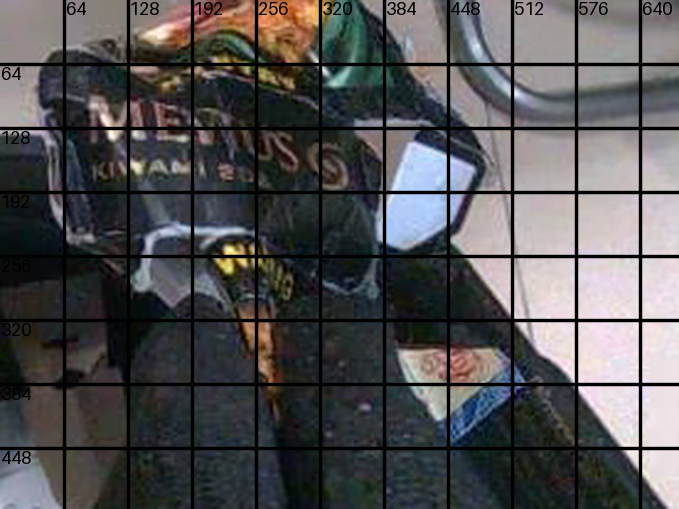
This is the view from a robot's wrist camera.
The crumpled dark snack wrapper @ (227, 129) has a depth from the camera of 4.5 in.
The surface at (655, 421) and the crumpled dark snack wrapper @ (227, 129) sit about 28.9 in from each other.
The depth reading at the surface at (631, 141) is 33.2 in.
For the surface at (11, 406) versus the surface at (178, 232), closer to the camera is the surface at (178, 232).
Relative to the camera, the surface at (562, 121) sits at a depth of 31.8 in.
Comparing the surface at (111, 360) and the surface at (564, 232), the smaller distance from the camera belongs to the surface at (111, 360).
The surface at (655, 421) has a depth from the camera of 31.2 in.
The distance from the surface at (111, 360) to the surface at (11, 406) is 3.2 in.
